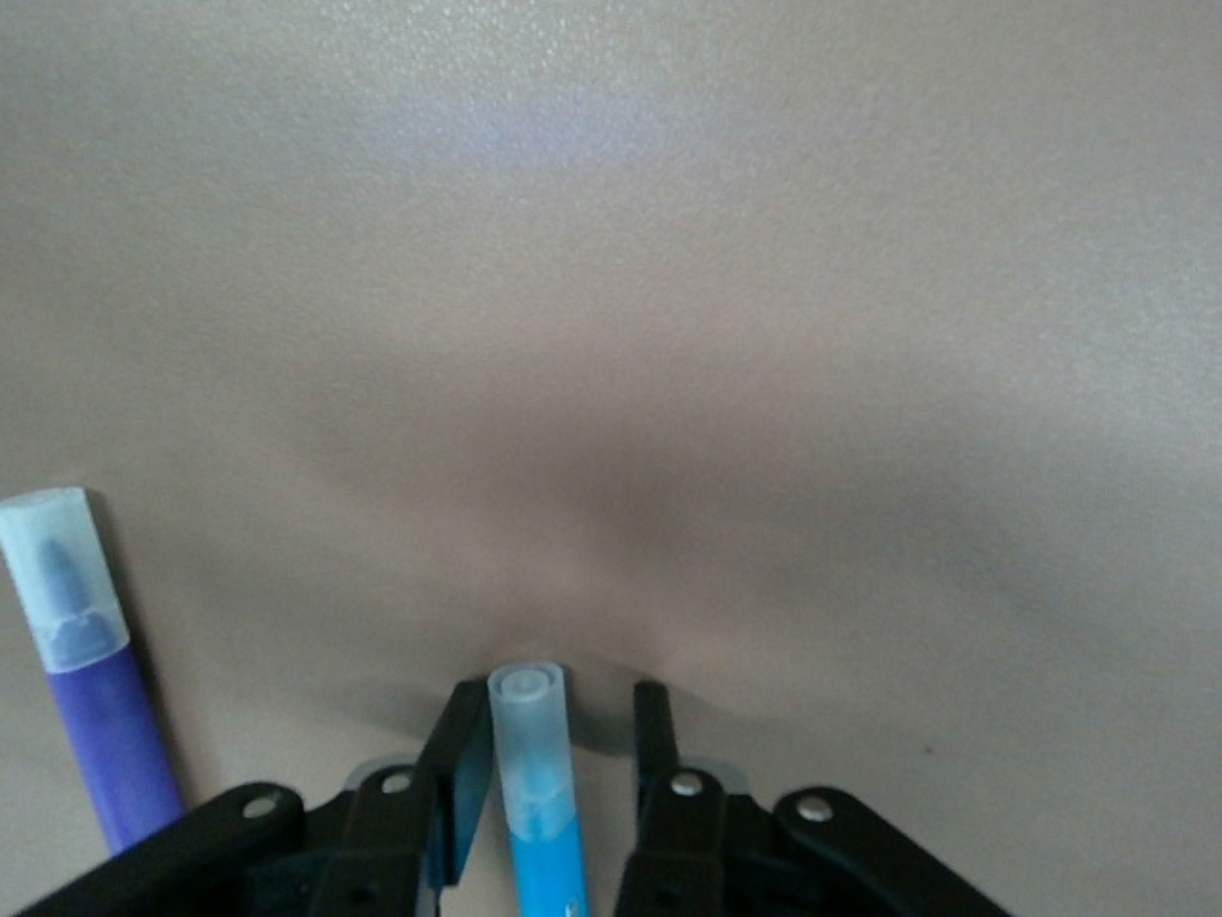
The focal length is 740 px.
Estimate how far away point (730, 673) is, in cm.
15.5
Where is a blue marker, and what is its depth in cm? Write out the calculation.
Location: (527, 692)
Edge pixels: (504, 795), (572, 788)
Size in the image = sqrt((572 - 504)^2 + (795 - 788)^2) = 68 px
Physical size: about 1.4 cm
Depth = focal length * physical size / size in the image = 740 * 1.4 / 68 = 15.2 cm
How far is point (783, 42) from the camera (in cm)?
12.3
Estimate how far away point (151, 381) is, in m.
0.145
